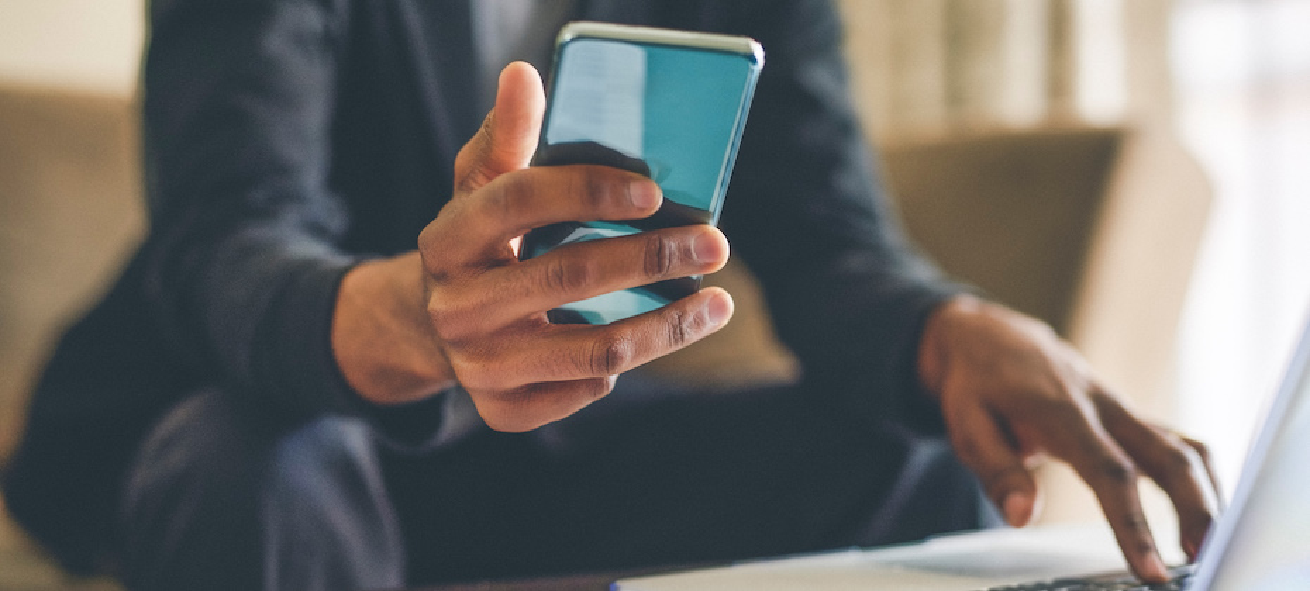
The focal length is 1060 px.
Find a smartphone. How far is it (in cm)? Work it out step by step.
Position in the image: (644, 134)
Edges: (593, 322), (672, 30)
Size in pixels = sqrt((672 - 593)^2 + (322 - 30)^2) = 302 px
True size ≈ 14.0 cm
Distance from the camera = focal length * true size / size in pixels = 1060 * 14.0 / 302 = 49.1 cm
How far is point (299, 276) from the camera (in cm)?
67.9
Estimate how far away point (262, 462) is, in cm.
69.5
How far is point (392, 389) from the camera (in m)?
0.665
